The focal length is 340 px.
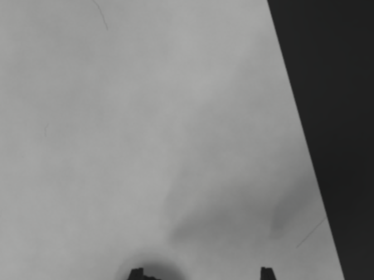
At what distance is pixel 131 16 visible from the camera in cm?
21.3

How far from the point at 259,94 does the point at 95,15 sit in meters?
0.11

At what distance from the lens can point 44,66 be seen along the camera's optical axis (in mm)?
219

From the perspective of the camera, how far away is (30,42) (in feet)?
0.73

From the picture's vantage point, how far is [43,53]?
219mm

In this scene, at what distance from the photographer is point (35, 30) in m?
0.22

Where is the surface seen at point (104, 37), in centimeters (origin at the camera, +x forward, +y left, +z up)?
(21.5, 5.0, 6.2)

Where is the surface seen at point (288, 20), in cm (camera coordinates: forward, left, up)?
(20.0, -5.9, 6.9)

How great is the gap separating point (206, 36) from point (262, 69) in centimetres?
3.8

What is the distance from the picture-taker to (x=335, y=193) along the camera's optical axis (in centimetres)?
18.8

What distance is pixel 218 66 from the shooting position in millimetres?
203

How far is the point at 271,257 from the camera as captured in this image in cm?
19.0

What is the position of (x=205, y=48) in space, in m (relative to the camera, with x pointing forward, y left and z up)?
(0.205, -0.011, 0.054)

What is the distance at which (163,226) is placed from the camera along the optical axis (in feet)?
0.66
